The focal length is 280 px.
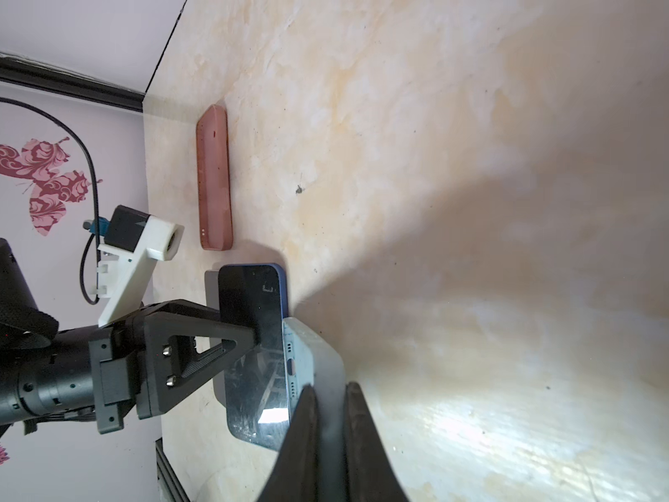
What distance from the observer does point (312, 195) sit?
20.5cm

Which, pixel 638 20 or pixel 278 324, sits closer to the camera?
pixel 638 20

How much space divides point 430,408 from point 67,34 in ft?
2.390

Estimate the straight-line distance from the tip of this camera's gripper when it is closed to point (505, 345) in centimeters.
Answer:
7.9

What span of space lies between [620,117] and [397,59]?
0.099 meters

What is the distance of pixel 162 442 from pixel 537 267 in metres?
0.818

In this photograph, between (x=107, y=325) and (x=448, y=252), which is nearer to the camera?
(x=448, y=252)

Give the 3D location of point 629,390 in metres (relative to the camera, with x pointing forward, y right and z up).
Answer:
(0.096, 0.097, -0.043)

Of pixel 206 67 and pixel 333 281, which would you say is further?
pixel 206 67

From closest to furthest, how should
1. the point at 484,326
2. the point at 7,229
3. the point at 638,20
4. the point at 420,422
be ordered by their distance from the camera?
the point at 638,20, the point at 484,326, the point at 420,422, the point at 7,229

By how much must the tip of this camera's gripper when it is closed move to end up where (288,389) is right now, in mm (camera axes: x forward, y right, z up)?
(127, -34, -54)

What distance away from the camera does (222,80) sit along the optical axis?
0.303 metres

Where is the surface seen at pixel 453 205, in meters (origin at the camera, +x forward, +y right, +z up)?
(0.132, 0.056, 0.021)

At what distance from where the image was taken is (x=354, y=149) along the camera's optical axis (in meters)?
0.173

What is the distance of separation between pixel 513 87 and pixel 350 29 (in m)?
0.108

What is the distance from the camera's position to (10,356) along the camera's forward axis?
202 mm

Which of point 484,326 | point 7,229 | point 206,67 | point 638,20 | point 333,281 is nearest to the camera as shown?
point 638,20

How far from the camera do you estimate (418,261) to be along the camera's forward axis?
0.147 metres

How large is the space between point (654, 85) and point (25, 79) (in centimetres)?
84.5

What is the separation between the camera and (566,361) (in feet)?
0.350

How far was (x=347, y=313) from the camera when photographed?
0.613ft

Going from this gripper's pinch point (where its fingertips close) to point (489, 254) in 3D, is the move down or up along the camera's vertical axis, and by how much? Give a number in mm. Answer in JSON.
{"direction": "up", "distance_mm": 45}

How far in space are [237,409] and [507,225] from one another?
0.277 m

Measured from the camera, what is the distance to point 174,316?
0.213 metres

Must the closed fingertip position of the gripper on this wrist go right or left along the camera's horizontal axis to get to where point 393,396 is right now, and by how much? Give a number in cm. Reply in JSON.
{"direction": "right", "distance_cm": 3.6}

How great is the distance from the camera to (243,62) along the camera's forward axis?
26.6cm

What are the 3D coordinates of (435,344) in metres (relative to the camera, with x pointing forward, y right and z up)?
(0.144, 0.051, -0.044)
